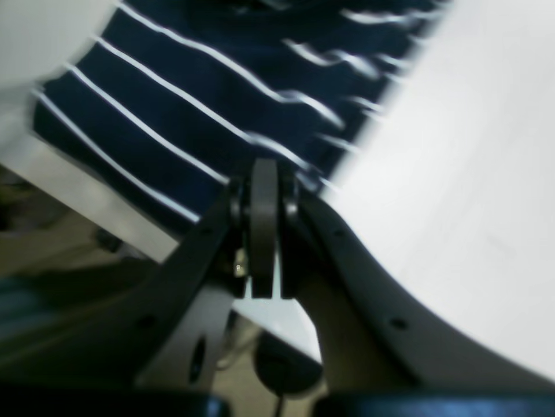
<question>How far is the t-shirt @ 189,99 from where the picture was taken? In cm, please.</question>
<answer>23.0 cm</answer>
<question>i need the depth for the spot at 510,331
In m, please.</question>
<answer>0.203 m</answer>
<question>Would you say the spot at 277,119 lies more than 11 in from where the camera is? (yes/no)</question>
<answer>no</answer>
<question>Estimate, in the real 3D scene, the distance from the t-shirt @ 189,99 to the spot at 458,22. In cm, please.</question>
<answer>18.9 cm</answer>
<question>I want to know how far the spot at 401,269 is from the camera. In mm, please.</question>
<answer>210 mm</answer>
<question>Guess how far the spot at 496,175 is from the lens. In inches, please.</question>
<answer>8.1 in</answer>
